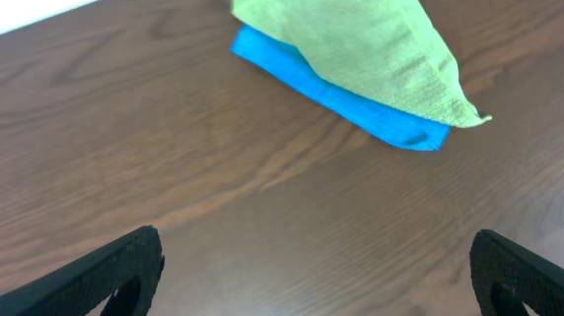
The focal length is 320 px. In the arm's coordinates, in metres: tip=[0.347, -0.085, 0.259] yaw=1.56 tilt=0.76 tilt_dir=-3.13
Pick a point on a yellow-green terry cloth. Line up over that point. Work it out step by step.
Yellow-green terry cloth: pixel (338, 9)
Spot straight below the gripper: (319, 248)
Error right in the image ≈ 0.025 m
Error up in the image ≈ 0.295 m
Image right, in the arm's axes = (cos(yaw), sin(yaw)) = (cos(1.56), sin(1.56)) = (0.011, 1.000)
Image up, in the arm's axes = (-sin(yaw), cos(yaw)) = (-1.000, 0.011)
Move = error right × image right + error up × image up = 0.025 × (0.011, 1.000) + 0.295 × (-1.000, 0.011) = (-0.295, 0.028) m
Goal = tip + move = (0.347, -0.085) + (-0.295, 0.028) = (0.052, -0.057) m
Length of the move = √((-0.295)² + 0.028²) = 0.296 m
Lined up before the move (within 0.02 m)? 0.296 ≥ 0.02, so no
